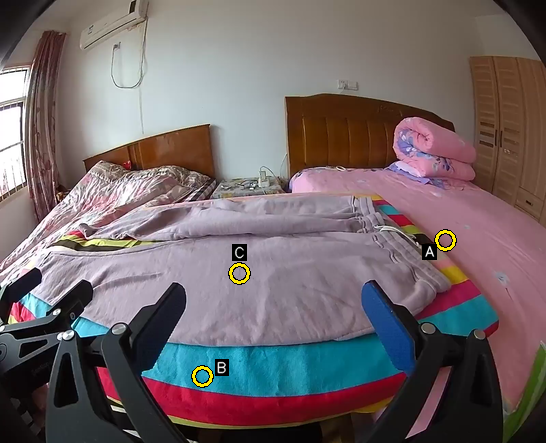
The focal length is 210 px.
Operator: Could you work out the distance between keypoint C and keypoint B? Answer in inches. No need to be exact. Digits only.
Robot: 7
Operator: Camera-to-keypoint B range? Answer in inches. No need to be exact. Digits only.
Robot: 7
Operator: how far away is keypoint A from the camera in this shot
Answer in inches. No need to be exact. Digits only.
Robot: 21
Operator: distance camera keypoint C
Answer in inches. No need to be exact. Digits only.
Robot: 13
